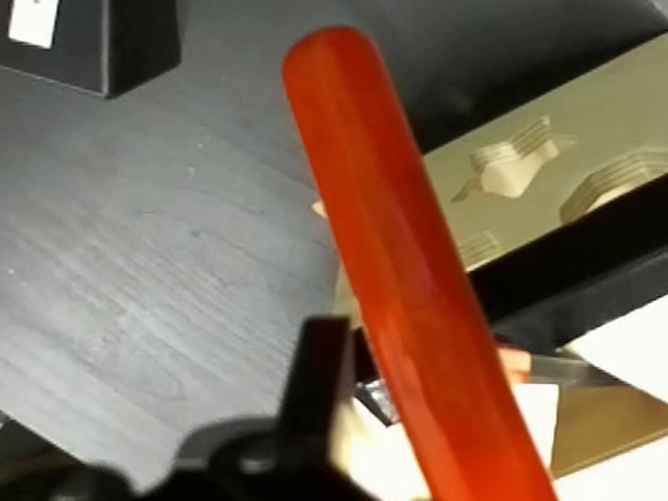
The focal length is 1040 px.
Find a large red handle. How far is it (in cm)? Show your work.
Location: (403, 267)
Edges: (370, 348), (477, 304)
Size in pixels = sqrt((477 - 370)^2 + (348 - 304)^2) = 116 px
True size ≈ 2.0 cm
Depth = focal length * true size / size in pixels = 1040 * 2.0 / 116 = 17.9 cm
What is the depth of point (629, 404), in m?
0.307
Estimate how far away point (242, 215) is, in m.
0.421
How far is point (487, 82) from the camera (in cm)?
39.3
